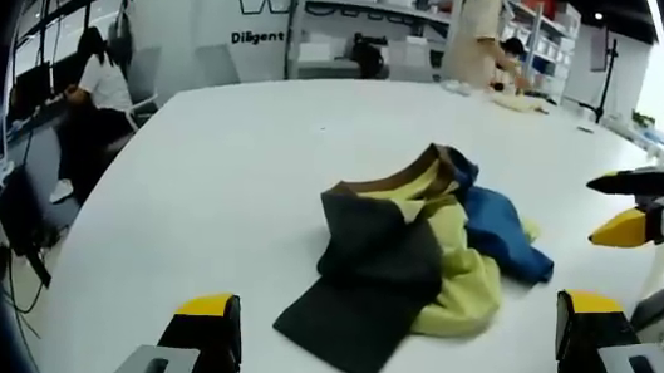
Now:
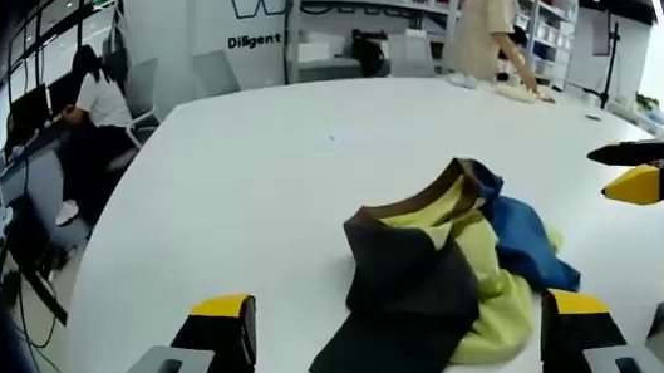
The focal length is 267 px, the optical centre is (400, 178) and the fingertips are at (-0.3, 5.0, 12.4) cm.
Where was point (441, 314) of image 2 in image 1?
[405, 281]
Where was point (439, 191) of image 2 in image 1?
[416, 173]
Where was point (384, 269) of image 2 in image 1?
[354, 236]
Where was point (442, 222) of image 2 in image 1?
[414, 199]
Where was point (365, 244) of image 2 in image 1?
[339, 213]
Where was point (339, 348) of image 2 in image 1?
[306, 308]
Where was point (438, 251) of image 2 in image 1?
[408, 224]
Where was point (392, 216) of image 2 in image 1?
[368, 191]
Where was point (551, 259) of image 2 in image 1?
[524, 246]
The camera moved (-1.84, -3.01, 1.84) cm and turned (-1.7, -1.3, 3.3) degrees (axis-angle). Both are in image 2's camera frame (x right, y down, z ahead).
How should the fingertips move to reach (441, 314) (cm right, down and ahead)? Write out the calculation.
Match in image 1: (405, 281)
Lens distortion: too large to triangulate
Depth ≈ 18.4 cm
Right of the camera ≈ 3.2 cm
Down from the camera ≈ 10.4 cm
Offset = (right, down, depth) - fingertips = (3.2, 10.4, 18.4) - (-0.3, 5.0, 12.4) = (3.5, 5.4, 6.0) cm
Between the fingers? no
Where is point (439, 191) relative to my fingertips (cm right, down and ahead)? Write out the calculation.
Match in image 1: (416, 173)
Lens distortion: small
Without the rotation = (416, 173) rotated by (1.7, 1.3, -3.3) degrees = (422, 164)
Parallax in y = 164 - 191 = -27 px
Pixels from centre = 164 - 178 = -14 px
Depth = (focal length × move down - pixels from centre × move ahead) / parallax = (267 × (-3.01) - (-14) × 1.84) / (-27) = (-803.67 - (-25.76)) / (-27) = -777.91 / (-27) = 28.8 cm
Right of the camera = (x - centre x) × depth / focal length = (439 - 400) × 28.8 / 267 = 4.2 cm
Down from the camera = (y - centre y) × depth / focal length = (191 - 178) × 28.8 / 267 = 1.4 cm
Offset = (right, down, depth) - fingertips = (4.2, 1.4, 28.8) - (-0.3, 5.0, 12.4) = (4.5, -3.6, 16.4) cm
Between the fingers? no
